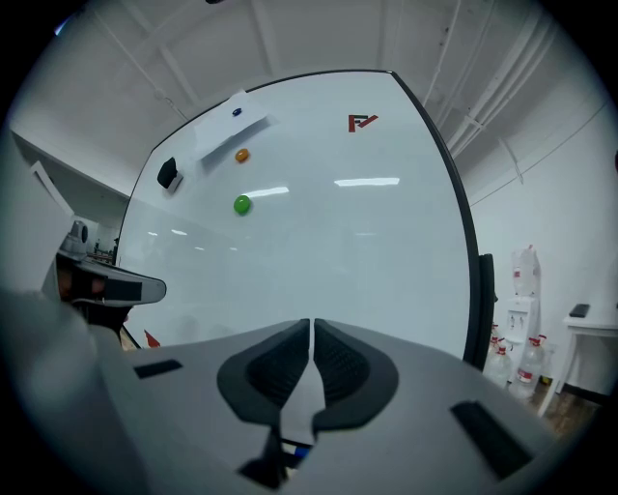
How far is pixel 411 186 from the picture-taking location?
0.17m

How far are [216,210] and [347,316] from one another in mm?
272

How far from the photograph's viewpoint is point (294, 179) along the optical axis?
0.697 feet

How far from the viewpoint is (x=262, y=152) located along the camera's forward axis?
0.24m

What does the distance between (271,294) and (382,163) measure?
0.25 meters

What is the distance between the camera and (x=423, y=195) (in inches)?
6.67

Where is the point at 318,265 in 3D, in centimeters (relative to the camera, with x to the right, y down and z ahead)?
(0.8, 2.3, 17.9)

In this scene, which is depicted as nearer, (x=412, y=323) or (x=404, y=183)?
(x=412, y=323)

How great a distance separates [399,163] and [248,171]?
25.5 centimetres

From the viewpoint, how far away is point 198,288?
0.21 metres

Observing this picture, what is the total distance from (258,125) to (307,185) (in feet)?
0.76

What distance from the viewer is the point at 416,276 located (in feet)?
0.50

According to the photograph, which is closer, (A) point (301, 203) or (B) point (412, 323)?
(B) point (412, 323)

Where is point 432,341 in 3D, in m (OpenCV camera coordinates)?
(0.151, 0.118, 0.132)

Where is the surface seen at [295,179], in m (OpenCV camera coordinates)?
(-0.024, -0.105, 0.212)

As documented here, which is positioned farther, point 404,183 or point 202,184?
point 202,184

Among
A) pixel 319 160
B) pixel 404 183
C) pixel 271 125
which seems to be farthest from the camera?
pixel 271 125

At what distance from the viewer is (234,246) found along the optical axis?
210 mm

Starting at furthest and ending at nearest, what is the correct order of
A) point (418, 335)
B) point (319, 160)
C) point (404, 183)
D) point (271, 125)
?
point (271, 125) → point (319, 160) → point (404, 183) → point (418, 335)

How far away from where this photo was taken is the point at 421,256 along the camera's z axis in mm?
156

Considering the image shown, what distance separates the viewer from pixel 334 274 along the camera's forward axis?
0.569ft

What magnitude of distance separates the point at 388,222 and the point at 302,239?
0.11m

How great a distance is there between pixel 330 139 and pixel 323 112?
0.10 meters
